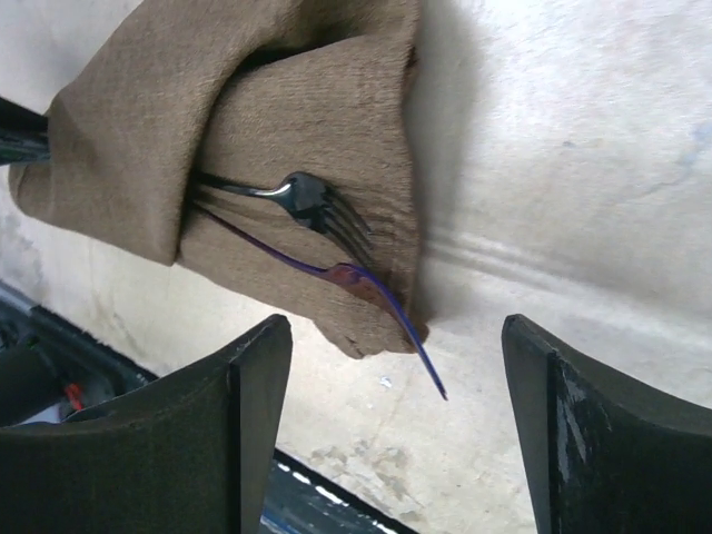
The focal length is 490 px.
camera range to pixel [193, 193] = 22.4 centimeters
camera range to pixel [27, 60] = 30.7 centimeters
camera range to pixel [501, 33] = 14.6 centimeters
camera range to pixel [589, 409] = 7.9 centimeters
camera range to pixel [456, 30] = 15.3 centimeters
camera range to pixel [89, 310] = 39.7 centimeters
